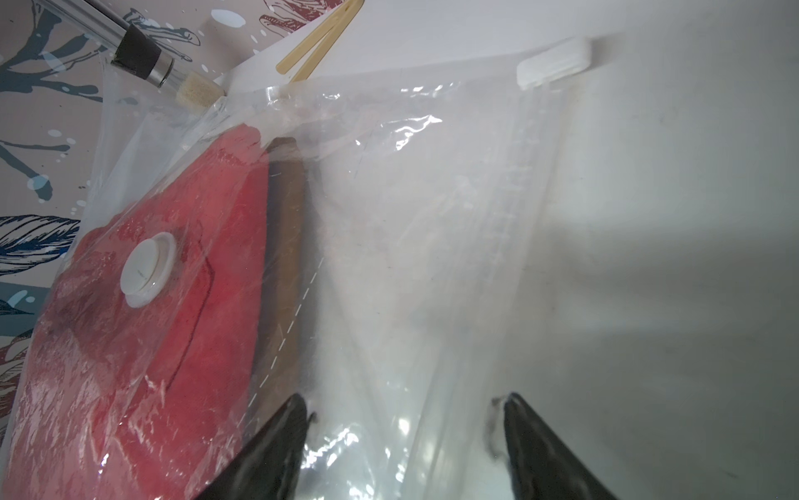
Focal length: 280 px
The forward offset of the red cloth at [134, 394] from the gripper's fingertips along the gripper's pointing direction is 0.048 meters.
In the gripper's forward direction, the gap from the tips to the round white valve at [151, 259] measures 0.111 meters.
The left/right displacement of the red cloth at [134, 394] relative to the tool tip is 0.160 meters left.
